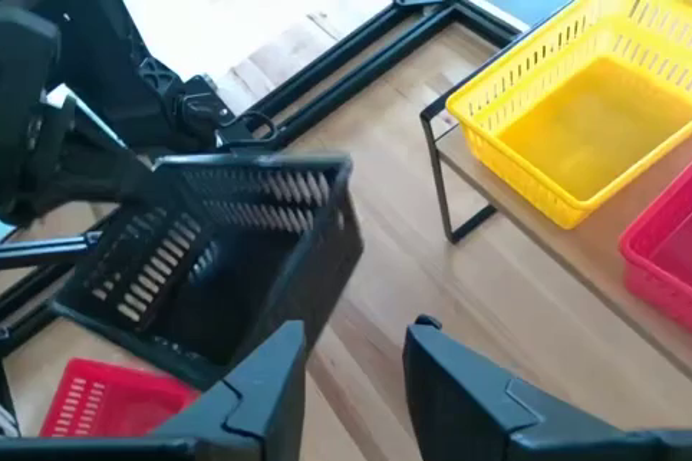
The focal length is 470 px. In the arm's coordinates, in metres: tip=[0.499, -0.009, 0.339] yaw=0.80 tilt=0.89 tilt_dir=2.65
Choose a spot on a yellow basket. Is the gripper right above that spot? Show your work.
Yellow basket: at (612, 84)
Going straight down, the gripper lands at: (450, 457)
Error right in the picture ≈ 0.154 m
Error up in the picture ≈ 0.235 m
Picture right, in the arm's axes = (cos(yaw), sin(yaw)) = (cos(0.80), sin(0.80)) = (0.697, 0.717)
Picture up, in the arm's axes = (-sin(yaw), cos(yaw)) = (-0.717, 0.697)
Move = error right × picture right + error up × picture up = 0.154 × (0.697, 0.717) + 0.235 × (-0.717, 0.697) = (-0.061, 0.274) m
New position = tip + move = (0.499, -0.009) + (-0.061, 0.274) = (0.438, 0.265) m
Distance to move = √((-0.061)² + 0.274²) = 0.281 m
Lined up (within 0.02 m)? 0.281 ≥ 0.02, so no
